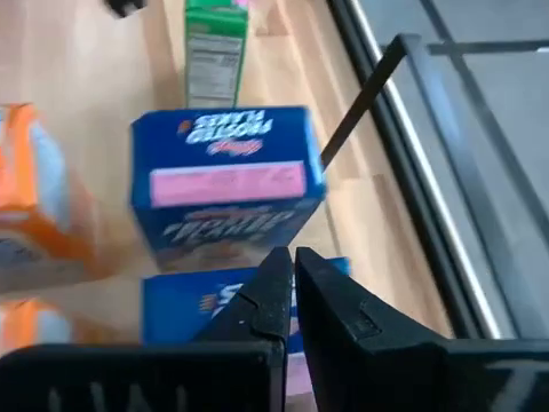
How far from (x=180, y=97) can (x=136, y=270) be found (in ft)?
0.589

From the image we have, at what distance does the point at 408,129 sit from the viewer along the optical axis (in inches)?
14.32

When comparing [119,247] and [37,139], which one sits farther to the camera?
[119,247]

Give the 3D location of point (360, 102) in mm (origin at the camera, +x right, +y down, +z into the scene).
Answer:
(49, -58, 211)

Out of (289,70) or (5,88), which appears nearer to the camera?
(5,88)

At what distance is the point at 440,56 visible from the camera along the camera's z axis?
5.720ft

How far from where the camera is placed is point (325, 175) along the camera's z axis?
0.341 metres

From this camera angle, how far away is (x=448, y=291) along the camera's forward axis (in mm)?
309

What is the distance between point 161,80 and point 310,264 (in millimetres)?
310

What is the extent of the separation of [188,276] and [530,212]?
67.22 inches

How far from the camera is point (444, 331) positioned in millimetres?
305

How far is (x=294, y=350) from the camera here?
0.377 feet

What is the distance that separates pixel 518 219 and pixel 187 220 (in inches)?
64.55

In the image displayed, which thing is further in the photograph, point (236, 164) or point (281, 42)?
point (281, 42)

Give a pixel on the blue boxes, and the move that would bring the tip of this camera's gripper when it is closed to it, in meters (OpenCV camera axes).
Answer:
(227, 188), offset (-0.025, -0.024, 0.024)

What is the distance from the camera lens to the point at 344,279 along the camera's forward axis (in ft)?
0.271

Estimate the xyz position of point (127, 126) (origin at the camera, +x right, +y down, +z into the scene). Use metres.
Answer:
(-0.129, -0.070, 0.322)

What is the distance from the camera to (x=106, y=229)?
24.0 centimetres
